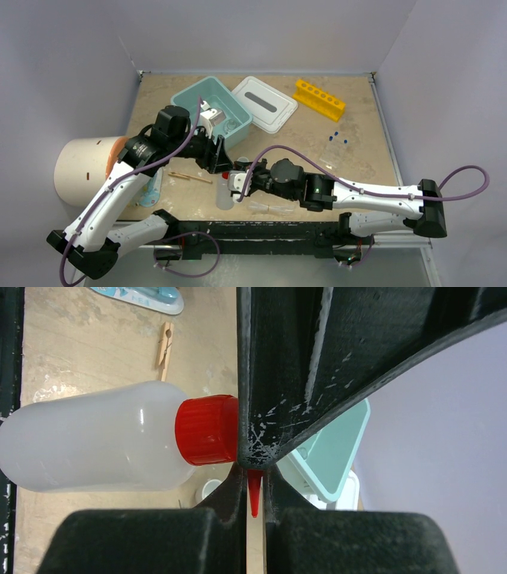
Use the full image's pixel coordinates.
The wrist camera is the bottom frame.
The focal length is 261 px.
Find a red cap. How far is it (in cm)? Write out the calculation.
Location: (206, 431)
Endpoints: (206, 397), (206, 464)
Size in pixels = 464 - 397 = 67 px
Real size ~ 3.1 cm
Depth = focal length * real size / size in pixels = 261 * 3.1 / 67 = 12.1 cm
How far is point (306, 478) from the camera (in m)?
0.363
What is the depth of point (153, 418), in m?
0.117
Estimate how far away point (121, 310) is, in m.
0.397
